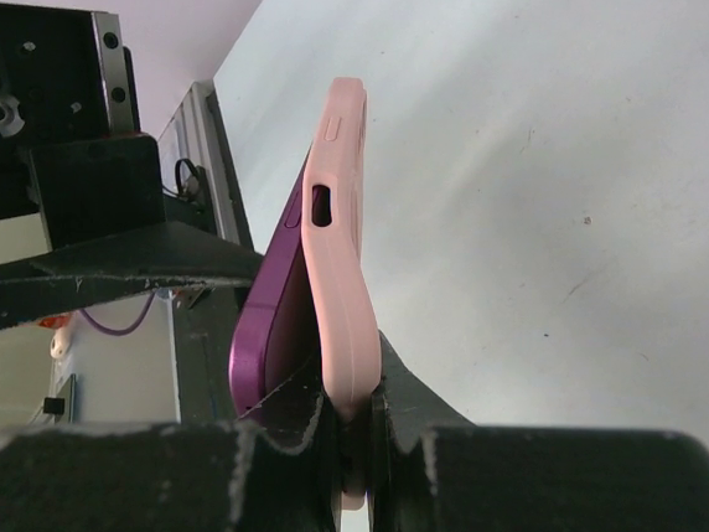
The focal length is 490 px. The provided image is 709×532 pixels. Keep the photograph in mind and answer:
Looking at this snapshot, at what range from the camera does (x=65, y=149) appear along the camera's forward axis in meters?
0.185

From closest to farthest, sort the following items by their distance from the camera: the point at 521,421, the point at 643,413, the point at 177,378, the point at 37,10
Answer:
the point at 37,10, the point at 643,413, the point at 521,421, the point at 177,378

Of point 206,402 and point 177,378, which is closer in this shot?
point 206,402

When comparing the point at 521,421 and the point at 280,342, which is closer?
the point at 280,342

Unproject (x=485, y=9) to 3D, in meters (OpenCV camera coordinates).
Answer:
(0.094, -0.184, 0.350)

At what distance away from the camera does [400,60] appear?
404mm

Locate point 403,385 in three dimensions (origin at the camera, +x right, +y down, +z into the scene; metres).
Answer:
(0.010, 0.024, 0.095)

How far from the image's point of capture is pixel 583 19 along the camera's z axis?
286mm

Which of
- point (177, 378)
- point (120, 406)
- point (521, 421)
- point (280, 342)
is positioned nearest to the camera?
point (280, 342)

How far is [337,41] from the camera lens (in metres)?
0.489

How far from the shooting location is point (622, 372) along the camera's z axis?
215 mm

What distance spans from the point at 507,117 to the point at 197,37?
59.5 cm

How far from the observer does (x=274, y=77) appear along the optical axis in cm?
57.4

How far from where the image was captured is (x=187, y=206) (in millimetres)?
567

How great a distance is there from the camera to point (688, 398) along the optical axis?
19.5cm

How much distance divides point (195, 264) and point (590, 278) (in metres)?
0.186

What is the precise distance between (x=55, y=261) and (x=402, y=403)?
148 mm

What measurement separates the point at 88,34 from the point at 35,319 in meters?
0.113

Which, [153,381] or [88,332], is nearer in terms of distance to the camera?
[153,381]

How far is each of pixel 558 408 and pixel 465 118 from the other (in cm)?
19.9

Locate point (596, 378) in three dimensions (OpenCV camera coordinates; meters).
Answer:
(0.113, 0.053, 0.223)

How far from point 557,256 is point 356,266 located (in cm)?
18.1

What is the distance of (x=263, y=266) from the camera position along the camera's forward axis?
12.1cm
